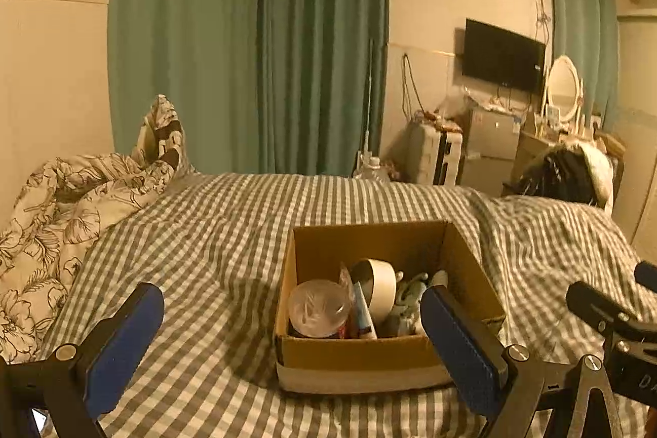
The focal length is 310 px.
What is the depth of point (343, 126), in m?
2.257
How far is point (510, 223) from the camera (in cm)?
47.9
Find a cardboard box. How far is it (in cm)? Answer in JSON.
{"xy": [327, 366], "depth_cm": 24.1}
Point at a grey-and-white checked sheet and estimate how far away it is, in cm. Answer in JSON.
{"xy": [203, 426], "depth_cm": 17.8}
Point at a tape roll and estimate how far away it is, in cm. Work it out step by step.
Pixel: (375, 277)
Edges: (363, 296), (396, 279)
Span in the image = sqrt((396 - 363)**2 + (296 - 279)**2) = 37 px
True span ~ 4.1 cm
Distance from the camera = focal length * true span / span in the image = 310 * 4.1 / 37 = 34.4 cm
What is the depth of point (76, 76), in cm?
55.0
